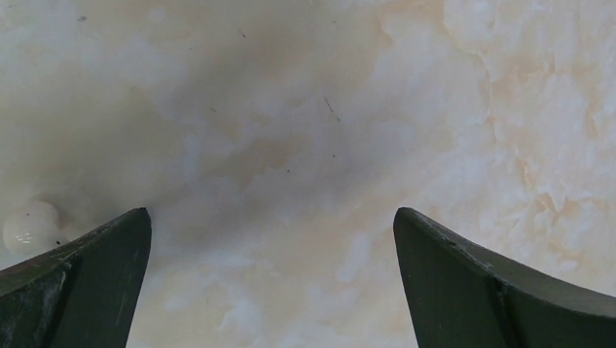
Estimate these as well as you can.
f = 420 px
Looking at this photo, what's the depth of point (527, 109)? 21.9 centimetres.
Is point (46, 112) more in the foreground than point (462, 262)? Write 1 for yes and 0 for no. 0
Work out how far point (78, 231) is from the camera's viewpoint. 14.1 centimetres.
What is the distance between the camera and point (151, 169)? 14.5 centimetres.
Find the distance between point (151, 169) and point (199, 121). 2.4 centimetres.
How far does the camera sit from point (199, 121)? 14.7 centimetres.
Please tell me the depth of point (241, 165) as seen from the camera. 16.0 centimetres.
